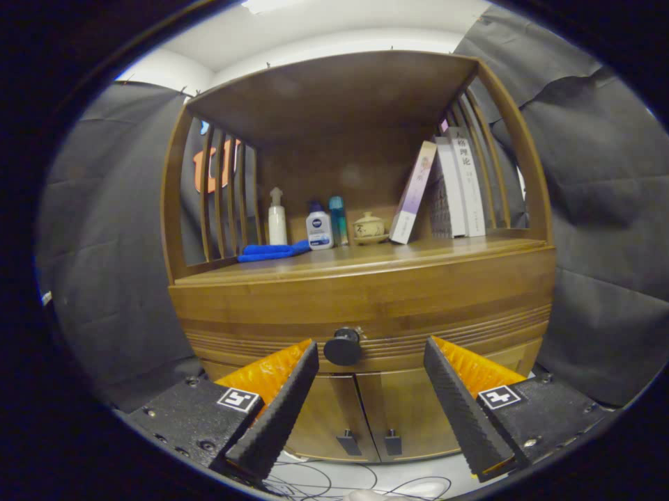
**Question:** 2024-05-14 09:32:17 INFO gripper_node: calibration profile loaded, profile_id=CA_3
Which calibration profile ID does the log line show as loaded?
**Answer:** The log line shows that profile CA_3 was loaded.

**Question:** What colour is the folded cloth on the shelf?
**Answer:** Blue

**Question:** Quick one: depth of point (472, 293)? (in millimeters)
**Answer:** Looks like 206 mm.

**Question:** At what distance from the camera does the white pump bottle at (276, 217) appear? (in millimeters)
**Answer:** It's roughly 565 mm from the lens.

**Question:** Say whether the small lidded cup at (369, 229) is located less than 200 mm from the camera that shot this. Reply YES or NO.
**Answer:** NO

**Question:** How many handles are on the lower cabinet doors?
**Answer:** Two

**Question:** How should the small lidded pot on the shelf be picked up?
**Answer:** Gently, keeping the lid on

